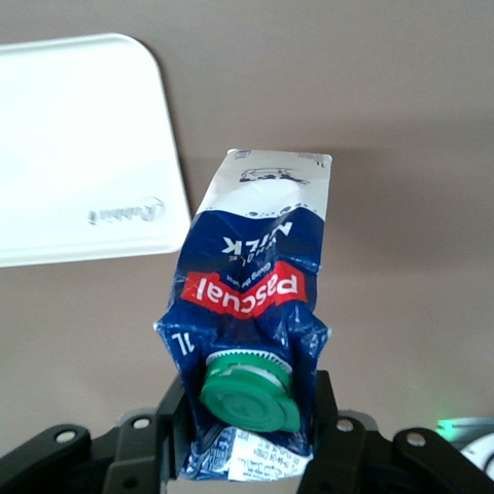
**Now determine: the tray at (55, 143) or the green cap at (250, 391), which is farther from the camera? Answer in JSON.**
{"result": "tray"}

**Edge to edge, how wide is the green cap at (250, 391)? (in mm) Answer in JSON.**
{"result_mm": 31}

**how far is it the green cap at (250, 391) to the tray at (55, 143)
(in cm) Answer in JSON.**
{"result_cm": 38.6}

